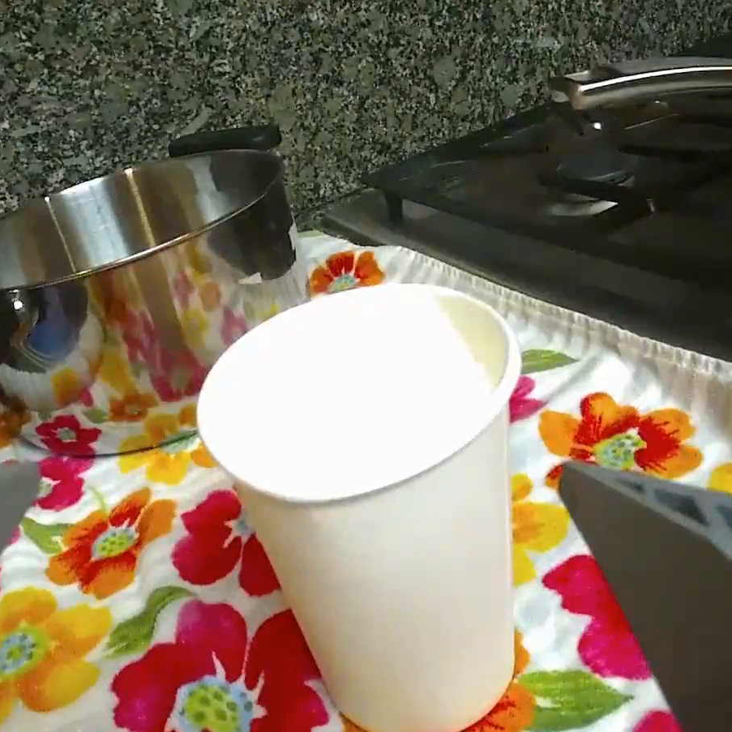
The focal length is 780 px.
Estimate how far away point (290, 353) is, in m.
0.227
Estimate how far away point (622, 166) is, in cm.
52.7
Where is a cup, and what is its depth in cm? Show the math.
Pixel: (350, 417)
Edge pixels: (352, 720), (360, 288)
Size in the image = √((360 - 352)² + (720 - 288)²) = 432 px
Actual size ≈ 12.4 cm
Distance from the camera = focal length × actual size / size in the image = 780 × 12.4 / 432 = 22.4 cm
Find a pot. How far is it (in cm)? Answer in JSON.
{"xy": [98, 306], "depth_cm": 33.7}
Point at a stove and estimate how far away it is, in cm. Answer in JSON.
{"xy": [682, 222], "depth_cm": 43.7}
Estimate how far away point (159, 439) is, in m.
0.372
